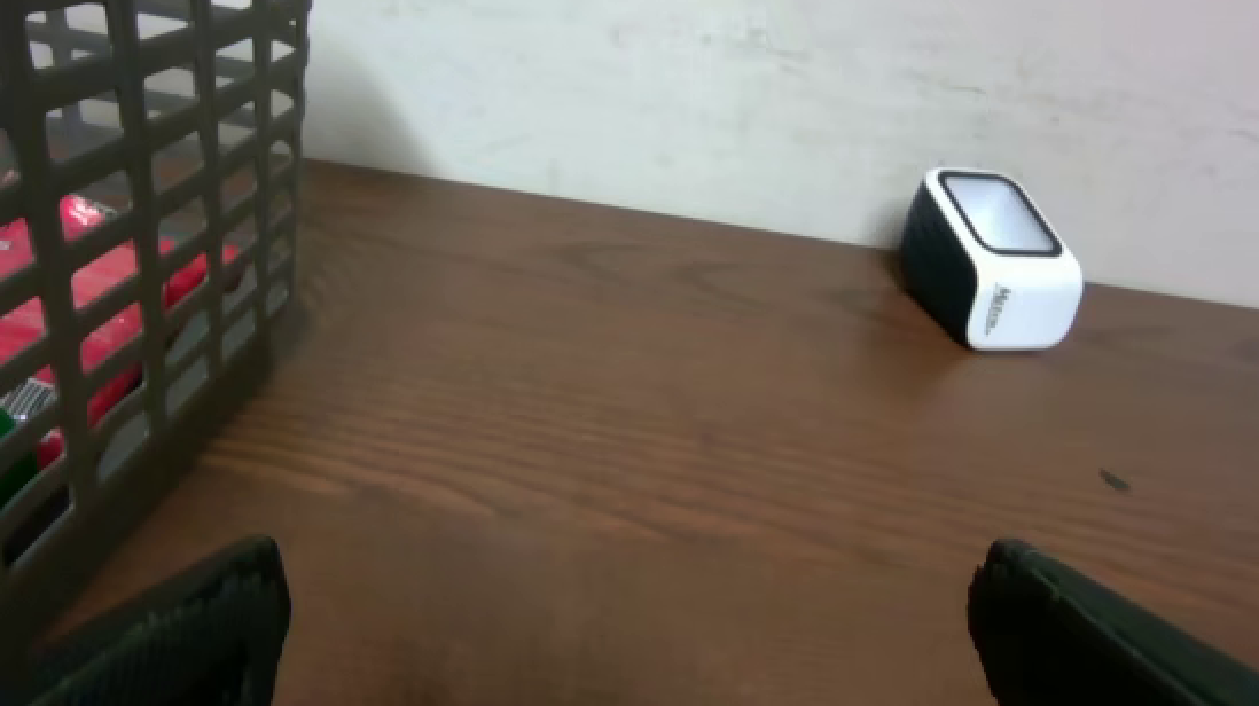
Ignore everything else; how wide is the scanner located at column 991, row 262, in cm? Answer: 13.9 centimeters
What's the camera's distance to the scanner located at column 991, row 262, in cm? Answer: 46.4 centimeters
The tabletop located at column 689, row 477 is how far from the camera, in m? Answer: 0.350 meters
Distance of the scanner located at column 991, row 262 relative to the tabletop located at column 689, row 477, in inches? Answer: 10.0 inches
